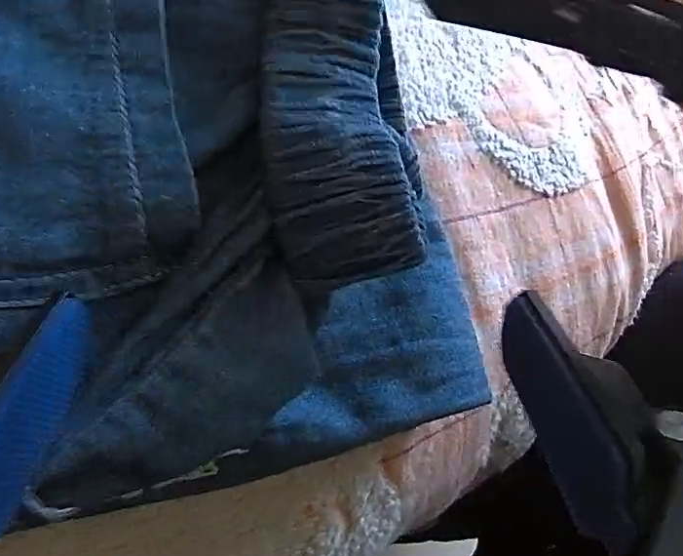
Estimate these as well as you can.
**Question:** How far is the folded pants seen at (117, 149) from me, looking through this camera? No need to be exact.
**Answer:** 13 cm

